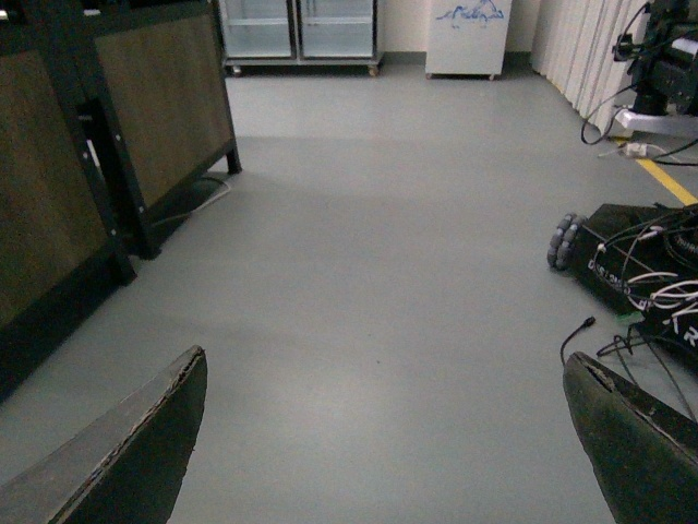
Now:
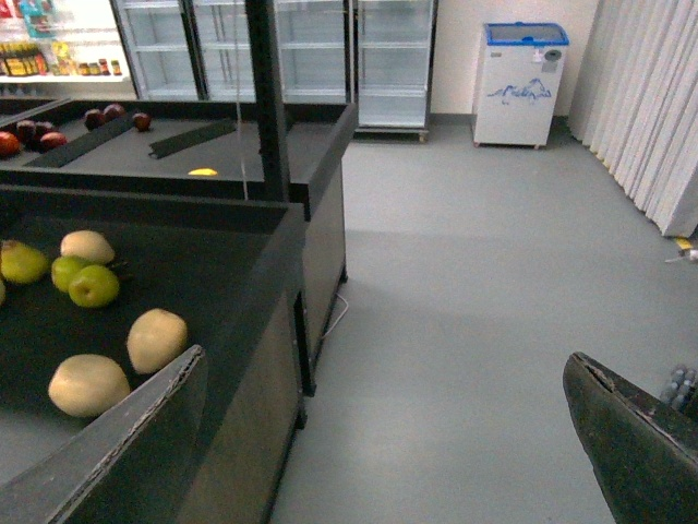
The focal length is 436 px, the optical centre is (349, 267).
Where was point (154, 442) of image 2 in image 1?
on the gripper
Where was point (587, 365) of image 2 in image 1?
on the gripper
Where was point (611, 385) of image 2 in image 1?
on the gripper
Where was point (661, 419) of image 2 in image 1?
on the gripper
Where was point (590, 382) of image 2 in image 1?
on the gripper
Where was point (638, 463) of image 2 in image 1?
on the gripper
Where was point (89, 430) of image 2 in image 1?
on the gripper
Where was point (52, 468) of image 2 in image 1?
on the gripper
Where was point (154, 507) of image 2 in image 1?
on the gripper
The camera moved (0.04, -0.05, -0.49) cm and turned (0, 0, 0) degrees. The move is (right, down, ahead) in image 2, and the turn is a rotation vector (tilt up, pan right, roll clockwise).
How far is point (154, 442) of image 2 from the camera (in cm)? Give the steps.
Same point in image 1: it moves with the camera, so can't triangulate
Estimated depth ~ 7.7 cm
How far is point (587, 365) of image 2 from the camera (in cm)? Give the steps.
Same point in image 1: it moves with the camera, so can't triangulate
Estimated depth ~ 9.3 cm
